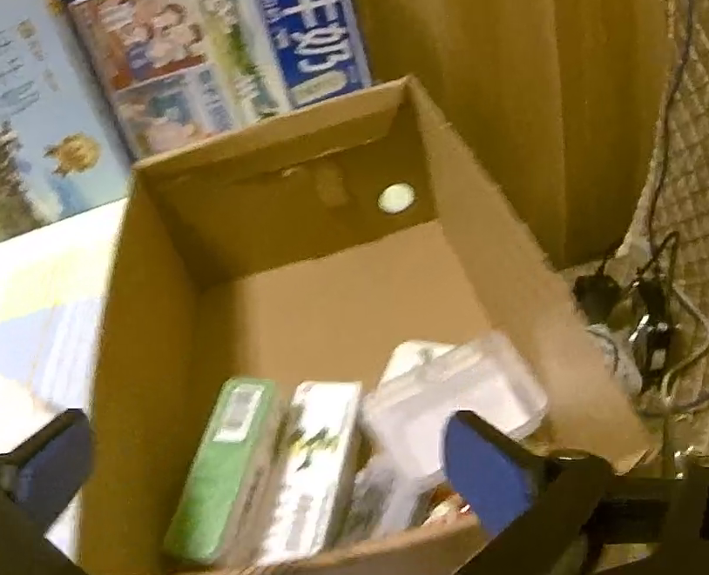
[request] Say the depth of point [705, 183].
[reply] ~75.1 cm
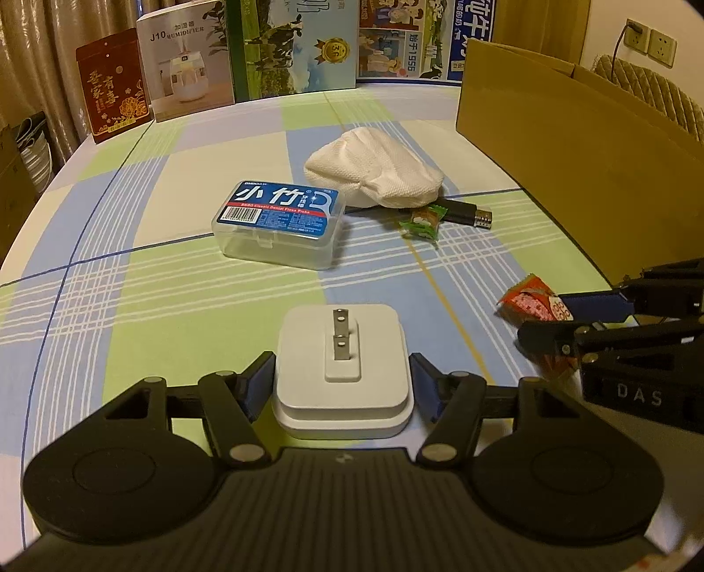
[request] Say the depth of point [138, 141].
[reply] ~37.7 cm
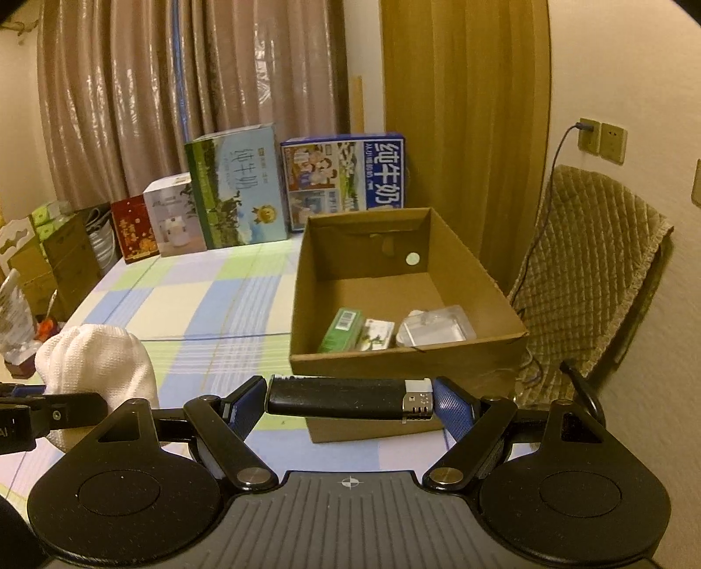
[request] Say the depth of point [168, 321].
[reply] ~53.0 cm
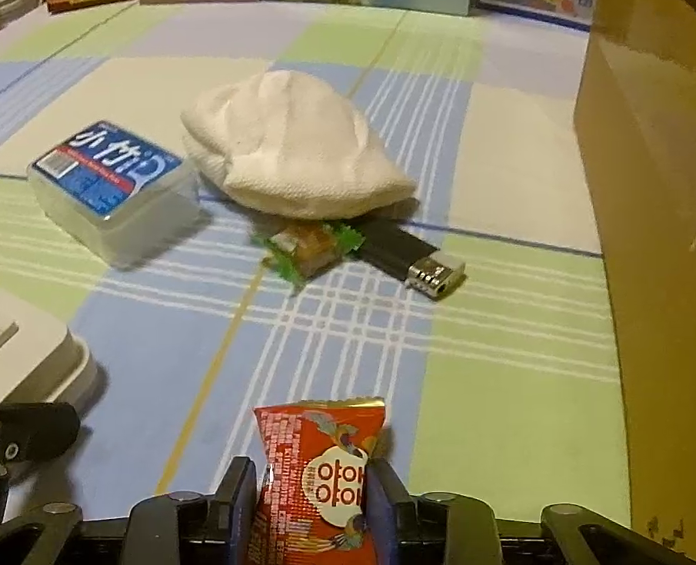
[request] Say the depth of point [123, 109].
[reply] ~36.0 cm
